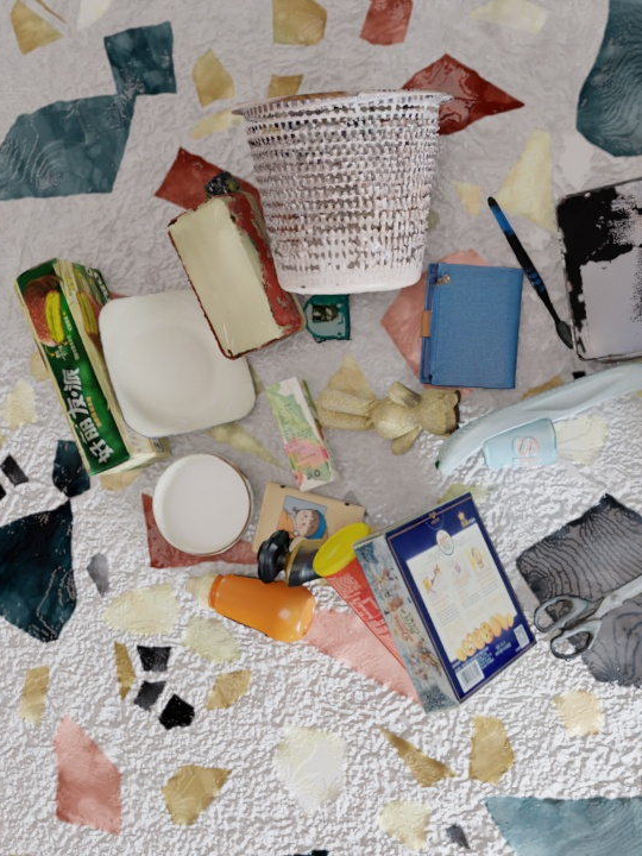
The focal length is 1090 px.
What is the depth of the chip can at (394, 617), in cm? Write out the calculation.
Edge pixels: (329, 538), (458, 701)
True size across the line of sight: about 21.7 cm
Apparent size = sqrt((458 - 329)^2 + (701 - 538)^2) = 208 px
Distance = focal length * true size / apparent size = 1090 * 21.7 / 208 = 113.7 cm
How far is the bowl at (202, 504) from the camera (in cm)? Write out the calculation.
Edge pixels: (202, 454), (202, 556)
True size across the line of sight: about 11.5 cm
Apparent size = 556 - 454 = 102 px
Distance = focal length * true size / apparent size = 1090 * 11.5 / 102 = 122.9 cm
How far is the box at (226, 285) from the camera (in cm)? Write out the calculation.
Edge pixels: (202, 202), (267, 346)
True size across the line of sight: about 17.1 cm
Apparent size = sqrt((267 - 202)^2 + (346 - 202)^2) = 158 px
Distance = focal length * true size / apparent size = 1090 * 17.1 / 158 = 118.0 cm
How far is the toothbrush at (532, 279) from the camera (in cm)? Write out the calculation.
Edge pixels: (490, 196), (573, 349)
True size across the line of sight: about 18.6 cm
Apparent size = sqrt((573 - 490)^2 + (349 - 196)^2) = 174 px
Distance = focal length * true size / apparent size = 1090 * 18.6 / 174 = 116.5 cm
